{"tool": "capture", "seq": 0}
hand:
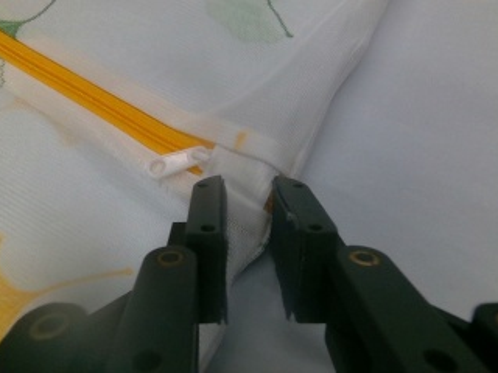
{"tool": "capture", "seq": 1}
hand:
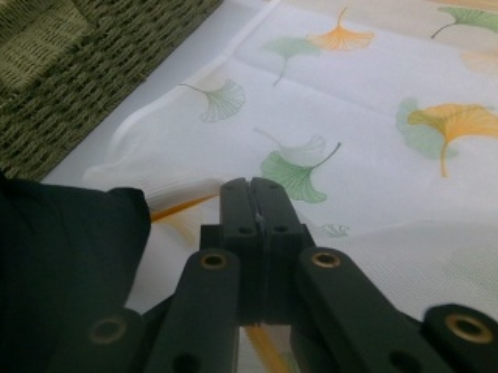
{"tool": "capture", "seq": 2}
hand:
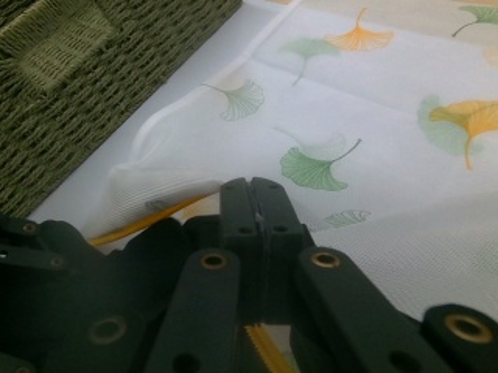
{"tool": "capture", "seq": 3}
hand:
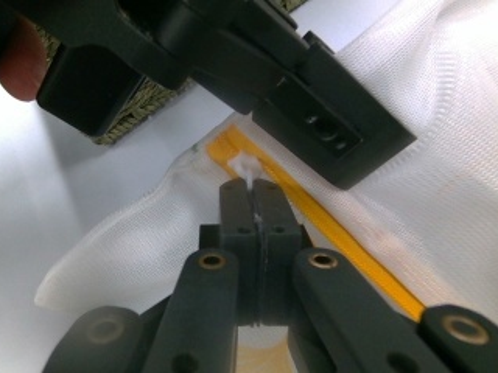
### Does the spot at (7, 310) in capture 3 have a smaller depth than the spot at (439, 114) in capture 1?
Yes

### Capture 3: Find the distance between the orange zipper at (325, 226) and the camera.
About 130 millimeters

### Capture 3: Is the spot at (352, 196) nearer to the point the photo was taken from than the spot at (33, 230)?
Yes

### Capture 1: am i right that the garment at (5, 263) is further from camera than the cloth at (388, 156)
No

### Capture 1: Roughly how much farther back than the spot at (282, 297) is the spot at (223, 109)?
About 202 millimeters

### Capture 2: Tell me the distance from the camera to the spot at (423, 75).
About 267 millimeters

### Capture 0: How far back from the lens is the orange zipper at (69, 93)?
About 129 millimeters

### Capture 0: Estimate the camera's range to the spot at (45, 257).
About 104 millimeters

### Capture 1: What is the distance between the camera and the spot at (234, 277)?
About 68 millimeters

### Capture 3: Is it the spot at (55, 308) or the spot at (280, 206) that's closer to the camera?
The spot at (280, 206)

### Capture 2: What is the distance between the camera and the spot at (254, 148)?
About 269 millimeters

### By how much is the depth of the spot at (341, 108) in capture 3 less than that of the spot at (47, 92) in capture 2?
169 millimeters

